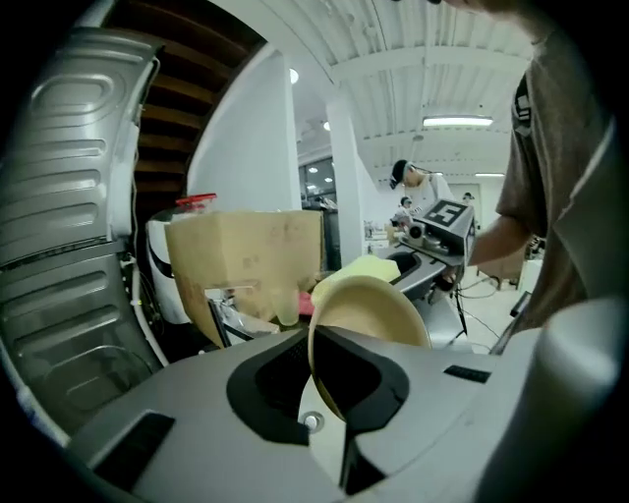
[request] How far is the spot at <327, 247> from where the picture was taken, in metres? Reply in plain English.
[reply] Along the camera's viewing axis, the spot at <327, 247> is 1.74 m out.
[request] What is the distance between the camera and the spot at <320, 124>, in metres? Reply in plain English.
[reply] The scene depth at the spot at <320, 124> is 3.03 m.
[request] So how far is the spot at <361, 189> from the spot at <415, 220>, in metres? Reply in plain English.
[reply] From the spot at <361, 189> to the spot at <415, 220> it is 1.45 m.
[request] Report the point-to-point distance between the spot at <319, 149> and the spot at <320, 124>. Use metres. Reply in plain English.
[reply] The distance separating the spot at <319, 149> and the spot at <320, 124> is roughly 0.79 m.
[request] How far is the spot at <319, 149> from me, looking through this camera, in metres? Reply in plain English.
[reply] The spot at <319, 149> is at a depth of 3.79 m.
